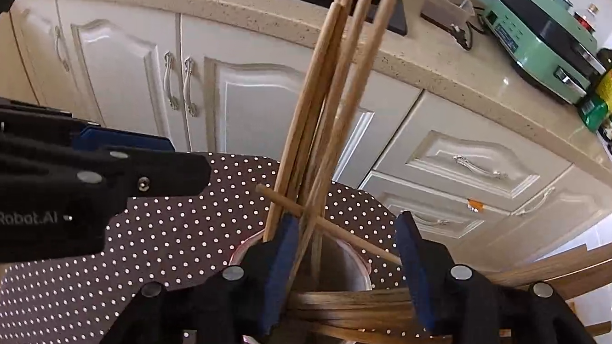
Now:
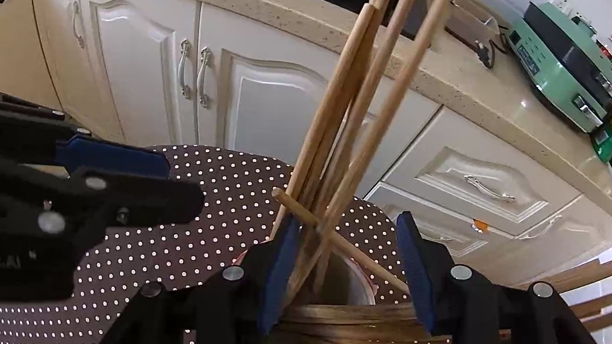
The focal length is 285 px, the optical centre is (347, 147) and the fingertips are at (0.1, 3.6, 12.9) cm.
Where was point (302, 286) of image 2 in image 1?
[298, 270]
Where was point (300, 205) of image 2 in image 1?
[286, 197]
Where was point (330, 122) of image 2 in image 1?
[309, 116]
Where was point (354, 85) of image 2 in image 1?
[328, 77]
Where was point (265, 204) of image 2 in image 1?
[259, 201]
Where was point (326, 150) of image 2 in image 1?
[307, 143]
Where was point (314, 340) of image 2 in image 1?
[312, 324]
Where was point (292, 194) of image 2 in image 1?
[280, 188]
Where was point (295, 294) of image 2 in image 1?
[293, 279]
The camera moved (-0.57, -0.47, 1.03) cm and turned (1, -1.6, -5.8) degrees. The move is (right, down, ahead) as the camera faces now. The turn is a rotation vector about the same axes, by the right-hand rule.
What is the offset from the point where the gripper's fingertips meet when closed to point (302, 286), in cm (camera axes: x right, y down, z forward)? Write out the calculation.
In image 1: (298, 270)
Lens distortion: too large to triangulate
Depth ≈ 14.1 cm
Right of the camera ≈ -2.4 cm
Down from the camera ≈ 7.6 cm
Offset = (right, down, depth) − fingertips = (-2.4, 7.6, 14.1) − (0.1, 3.6, 12.9) = (-2.5, 4.0, 1.2) cm
Would the fingertips close on that exact spot? no
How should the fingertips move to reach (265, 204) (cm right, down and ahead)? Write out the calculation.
In image 1: (259, 201)
Lens distortion: small
Without the rotation = (259, 201) rotated by (-1, 1.6, 5.8) degrees = (262, 197)
Shift in y = 197 − 204 = -7 px, too small to triangulate
Depth ≈ 26.2 cm
Right of the camera ≈ -7.9 cm
Down from the camera ≈ 5.4 cm
Offset = (right, down, depth) − fingertips = (-7.9, 5.4, 26.2) − (0.1, 3.6, 12.9) = (-8.0, 1.8, 13.3) cm
Would the fingertips close on that exact spot? no
